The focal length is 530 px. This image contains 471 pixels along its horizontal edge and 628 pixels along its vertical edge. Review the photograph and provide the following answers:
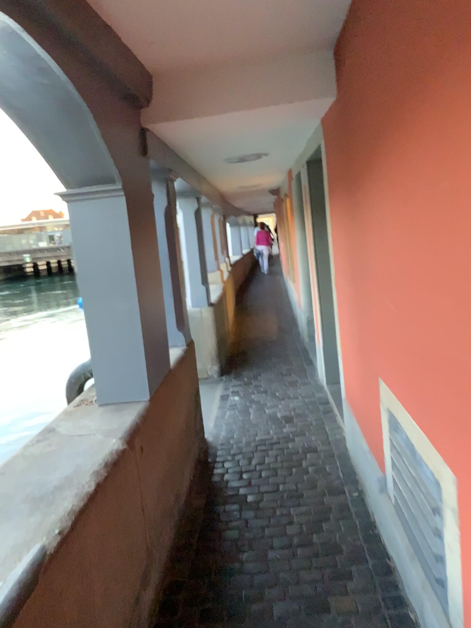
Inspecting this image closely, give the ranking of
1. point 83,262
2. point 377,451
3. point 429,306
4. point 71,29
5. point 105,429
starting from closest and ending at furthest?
point 429,306 → point 71,29 → point 105,429 → point 83,262 → point 377,451

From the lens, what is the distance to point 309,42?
235 centimetres

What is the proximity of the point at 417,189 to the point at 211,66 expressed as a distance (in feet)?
5.11

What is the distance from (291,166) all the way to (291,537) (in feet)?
11.1

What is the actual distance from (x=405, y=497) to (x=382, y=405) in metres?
0.37

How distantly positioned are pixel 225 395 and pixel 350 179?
2905 mm

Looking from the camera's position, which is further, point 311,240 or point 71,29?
point 311,240

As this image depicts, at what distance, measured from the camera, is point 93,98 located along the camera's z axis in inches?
75.7

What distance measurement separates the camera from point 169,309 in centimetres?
339

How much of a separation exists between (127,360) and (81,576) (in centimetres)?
105

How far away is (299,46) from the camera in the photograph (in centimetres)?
240

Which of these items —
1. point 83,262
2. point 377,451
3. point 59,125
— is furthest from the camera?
point 377,451

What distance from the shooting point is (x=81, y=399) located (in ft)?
8.02

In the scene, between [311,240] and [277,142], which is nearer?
[277,142]

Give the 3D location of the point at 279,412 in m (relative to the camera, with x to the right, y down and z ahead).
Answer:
(0.35, 0.82, 4.10)

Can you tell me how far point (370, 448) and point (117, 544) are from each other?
4.38ft

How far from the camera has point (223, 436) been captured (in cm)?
378

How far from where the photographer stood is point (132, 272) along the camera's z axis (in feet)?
7.70

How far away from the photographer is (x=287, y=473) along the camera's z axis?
122 inches

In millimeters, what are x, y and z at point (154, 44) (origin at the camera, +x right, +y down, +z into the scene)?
(-326, -1075, 2150)

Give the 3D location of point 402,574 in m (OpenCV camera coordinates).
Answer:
(0.62, 0.98, 1.93)

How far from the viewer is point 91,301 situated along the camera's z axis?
234 cm

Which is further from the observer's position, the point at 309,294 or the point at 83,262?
the point at 309,294
